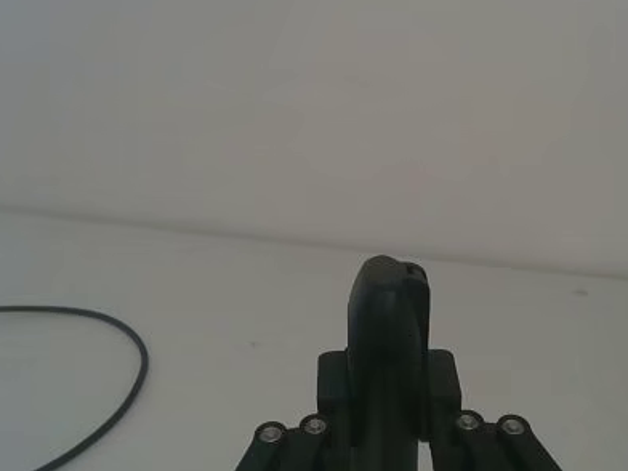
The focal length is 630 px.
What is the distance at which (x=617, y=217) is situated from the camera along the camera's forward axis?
52.8 centimetres

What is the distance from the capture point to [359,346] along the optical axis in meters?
0.152

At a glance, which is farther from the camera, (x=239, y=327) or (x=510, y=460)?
(x=239, y=327)

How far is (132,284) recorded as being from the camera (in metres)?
0.538

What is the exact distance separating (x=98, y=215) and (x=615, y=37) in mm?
507

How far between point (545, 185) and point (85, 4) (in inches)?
16.88

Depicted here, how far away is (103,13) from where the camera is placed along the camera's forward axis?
56.2 centimetres

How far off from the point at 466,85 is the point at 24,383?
39.8 cm

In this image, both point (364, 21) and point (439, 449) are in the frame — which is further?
point (364, 21)

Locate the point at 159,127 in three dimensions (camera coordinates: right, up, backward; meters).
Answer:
(-0.144, 0.101, -0.602)

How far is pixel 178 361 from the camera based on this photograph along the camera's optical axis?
45.3 centimetres

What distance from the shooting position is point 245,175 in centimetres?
60.3

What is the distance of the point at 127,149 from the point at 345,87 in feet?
0.747

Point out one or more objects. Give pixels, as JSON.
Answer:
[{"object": "cable", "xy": [141, 374]}]

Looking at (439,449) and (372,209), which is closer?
(439,449)

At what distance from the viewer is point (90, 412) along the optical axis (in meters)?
0.415

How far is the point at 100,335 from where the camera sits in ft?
1.577

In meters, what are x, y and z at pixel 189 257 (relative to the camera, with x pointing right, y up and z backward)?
(-0.110, -0.019, -0.572)
